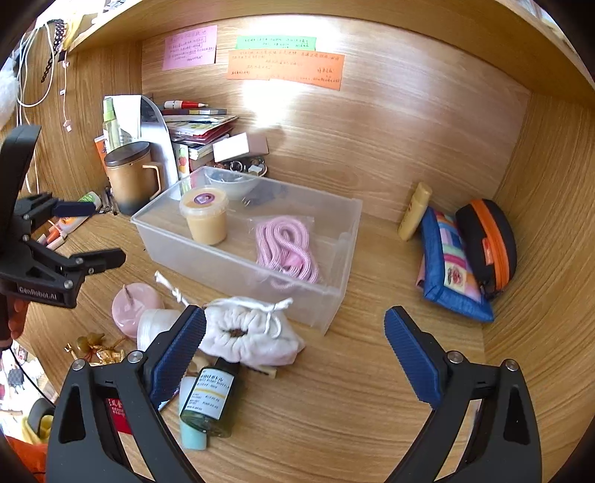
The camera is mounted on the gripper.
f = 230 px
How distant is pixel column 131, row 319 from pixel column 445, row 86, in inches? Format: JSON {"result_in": 19.7}
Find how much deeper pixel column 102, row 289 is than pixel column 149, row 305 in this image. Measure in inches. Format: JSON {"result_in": 1.4}
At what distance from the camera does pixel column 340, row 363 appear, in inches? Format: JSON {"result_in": 8.2}
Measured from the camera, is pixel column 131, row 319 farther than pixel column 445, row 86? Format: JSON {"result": false}
